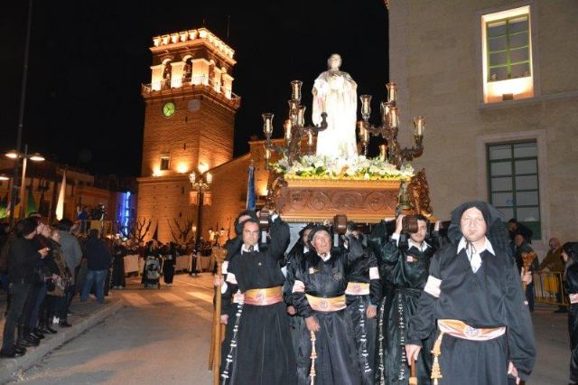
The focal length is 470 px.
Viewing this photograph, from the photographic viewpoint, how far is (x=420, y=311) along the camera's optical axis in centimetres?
352

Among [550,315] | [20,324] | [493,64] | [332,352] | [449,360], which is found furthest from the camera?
[493,64]

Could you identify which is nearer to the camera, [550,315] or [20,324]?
[20,324]

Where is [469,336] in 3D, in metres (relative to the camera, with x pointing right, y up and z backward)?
(1.26, -1.01, -3.31)

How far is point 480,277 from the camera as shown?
3367 mm

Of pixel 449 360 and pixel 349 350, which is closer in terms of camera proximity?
pixel 449 360

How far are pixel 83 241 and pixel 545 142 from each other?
13.3 meters

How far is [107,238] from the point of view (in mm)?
18516

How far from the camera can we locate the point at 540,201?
12789mm

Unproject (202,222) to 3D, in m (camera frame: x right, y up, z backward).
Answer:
(-8.69, -3.05, -47.59)

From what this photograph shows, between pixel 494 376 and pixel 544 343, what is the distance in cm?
590

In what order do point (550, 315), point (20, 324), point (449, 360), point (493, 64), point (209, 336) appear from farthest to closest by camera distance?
point (493, 64)
point (550, 315)
point (209, 336)
point (20, 324)
point (449, 360)

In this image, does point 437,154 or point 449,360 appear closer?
point 449,360

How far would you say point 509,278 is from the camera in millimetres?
3348

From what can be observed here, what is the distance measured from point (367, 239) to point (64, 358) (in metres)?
5.06

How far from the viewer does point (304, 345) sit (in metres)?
5.05

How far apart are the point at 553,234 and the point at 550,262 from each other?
3.56 ft

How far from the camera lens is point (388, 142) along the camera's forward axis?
7730 mm

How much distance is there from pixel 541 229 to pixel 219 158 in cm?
4226

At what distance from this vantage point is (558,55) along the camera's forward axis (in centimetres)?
1291

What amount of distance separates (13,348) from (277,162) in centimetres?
457

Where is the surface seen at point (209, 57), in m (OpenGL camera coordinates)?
(-8.49, 14.35, -50.19)

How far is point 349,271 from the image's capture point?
18.1 feet
